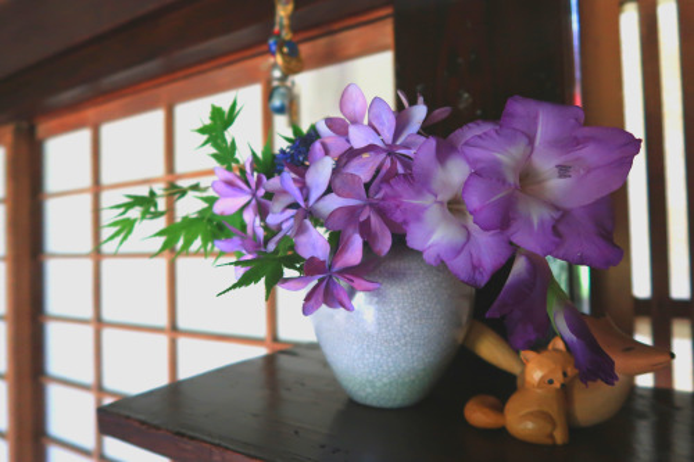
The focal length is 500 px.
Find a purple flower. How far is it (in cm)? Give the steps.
Position in the image: (542, 171)
Endpoints: (467, 203), (629, 133)
Size in pixels = √((629 - 467)² + (203 - 133)²) = 176 px
Physical size ≈ 10.3 cm
Depth = focal length · physical size / size in pixels = 500 · 10.3 / 176 = 29.3 cm
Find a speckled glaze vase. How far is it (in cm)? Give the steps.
Position in the image: (396, 330)
Endpoints: (344, 390), (447, 269)
Size in pixels = √((447 - 344)² + (390 - 269)²) = 159 px
Physical size ≈ 12.1 cm
Depth = focal length · physical size / size in pixels = 500 · 12.1 / 159 = 38.1 cm
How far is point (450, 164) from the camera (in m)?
0.317
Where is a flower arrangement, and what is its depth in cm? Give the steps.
Position in the image: (419, 201)
Endpoints: (115, 206), (611, 214)
Size in pixels = √((611 - 115)² + (214 - 206)²) = 496 px
Physical size ≈ 31.9 cm
Depth = focal length · physical size / size in pixels = 500 · 31.9 / 496 = 32.2 cm
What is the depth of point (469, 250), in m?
0.312
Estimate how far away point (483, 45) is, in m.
0.547
